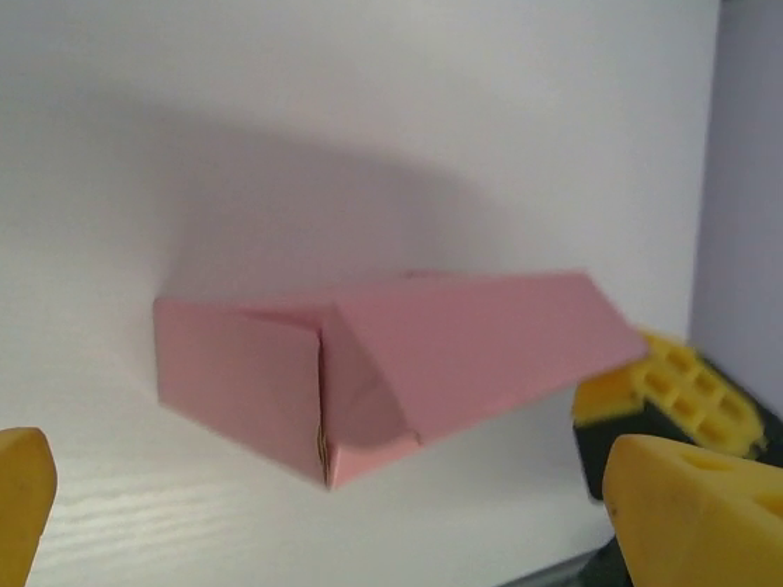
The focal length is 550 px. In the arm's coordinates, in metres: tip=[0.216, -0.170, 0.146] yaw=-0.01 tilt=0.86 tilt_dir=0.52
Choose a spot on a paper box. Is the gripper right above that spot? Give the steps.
Paper box: pixel (338, 379)
Spot straight below the gripper: (69, 342)
Gap right in the image ≈ 0.029 m
Gap up in the image ≈ 0.002 m
Image right, in the arm's axes = (cos(yaw), sin(yaw)) = (cos(-0.01), sin(-0.01)) = (1.000, -0.010)
Image up, in the arm's axes = (-sin(yaw), cos(yaw)) = (0.010, 1.000)
Move = gap right * image right + gap up * image up = 0.029 * (1.000, -0.010) + 0.002 * (0.010, 1.000) = (0.029, 0.002) m
Target = tip + move = (0.216, -0.170) + (0.029, 0.002) = (0.245, -0.168) m
Distance to move = sqrt(0.029^2 + 0.002^2) = 0.029 m
Lined up (within 0.02 m)? 0.029 >= 0.02, so no
